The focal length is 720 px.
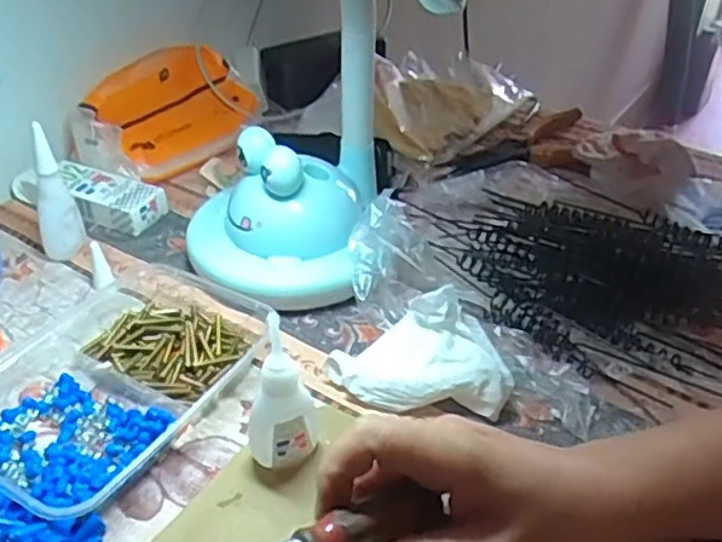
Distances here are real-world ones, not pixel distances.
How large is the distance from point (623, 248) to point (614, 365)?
0.094 metres

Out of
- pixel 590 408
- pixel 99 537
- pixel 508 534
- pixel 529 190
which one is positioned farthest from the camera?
pixel 529 190

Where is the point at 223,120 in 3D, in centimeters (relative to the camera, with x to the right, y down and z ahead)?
(-12.9, -14.1, 67.7)

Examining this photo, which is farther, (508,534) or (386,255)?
(386,255)

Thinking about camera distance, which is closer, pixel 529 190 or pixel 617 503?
pixel 617 503

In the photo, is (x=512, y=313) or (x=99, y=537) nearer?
(x=99, y=537)

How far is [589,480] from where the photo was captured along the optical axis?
29.0 centimetres

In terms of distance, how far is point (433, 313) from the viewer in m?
0.412

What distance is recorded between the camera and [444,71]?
30.74 inches

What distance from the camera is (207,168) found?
588 mm

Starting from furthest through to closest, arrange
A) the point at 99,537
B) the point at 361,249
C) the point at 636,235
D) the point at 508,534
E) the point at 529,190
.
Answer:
the point at 529,190, the point at 636,235, the point at 361,249, the point at 99,537, the point at 508,534

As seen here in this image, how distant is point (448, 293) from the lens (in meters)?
0.409

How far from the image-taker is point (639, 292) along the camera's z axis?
483 millimetres

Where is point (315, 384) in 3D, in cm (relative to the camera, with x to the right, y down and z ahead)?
(-2.7, 6.6, 42.3)

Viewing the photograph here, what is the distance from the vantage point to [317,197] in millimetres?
484

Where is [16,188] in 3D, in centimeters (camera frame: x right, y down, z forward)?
(-28.5, -6.9, 59.6)

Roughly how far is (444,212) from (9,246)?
32.9 cm

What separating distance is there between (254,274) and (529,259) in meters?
0.189

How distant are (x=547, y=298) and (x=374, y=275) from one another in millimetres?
119

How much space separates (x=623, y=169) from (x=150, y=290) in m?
0.399

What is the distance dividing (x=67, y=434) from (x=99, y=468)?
0.037 metres

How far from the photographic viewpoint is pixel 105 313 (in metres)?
0.468

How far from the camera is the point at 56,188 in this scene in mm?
501
